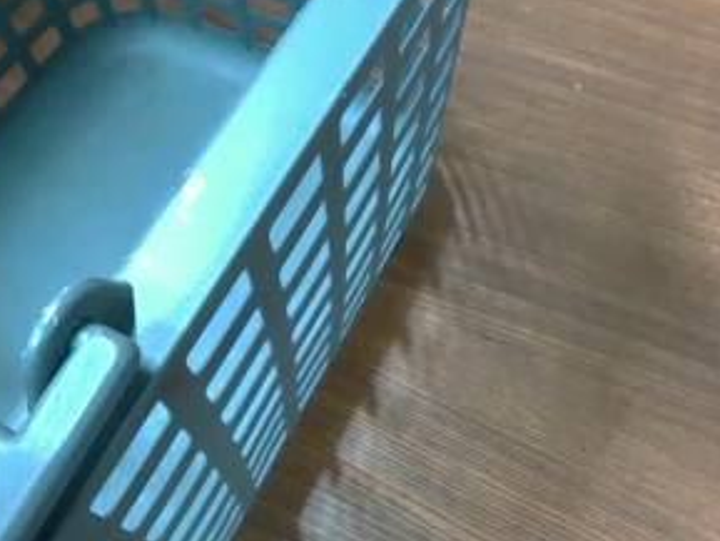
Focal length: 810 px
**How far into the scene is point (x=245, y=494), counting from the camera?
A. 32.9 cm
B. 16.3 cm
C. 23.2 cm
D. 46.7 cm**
A. 32.9 cm

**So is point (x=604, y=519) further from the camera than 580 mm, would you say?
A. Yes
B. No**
B. No

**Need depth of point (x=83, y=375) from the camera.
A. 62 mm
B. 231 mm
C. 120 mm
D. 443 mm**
C. 120 mm

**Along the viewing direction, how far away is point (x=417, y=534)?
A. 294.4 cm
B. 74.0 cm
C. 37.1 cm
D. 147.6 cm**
C. 37.1 cm

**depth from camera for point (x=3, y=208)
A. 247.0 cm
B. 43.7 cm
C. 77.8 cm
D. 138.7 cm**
B. 43.7 cm

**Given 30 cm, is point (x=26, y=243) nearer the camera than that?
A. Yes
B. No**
B. No

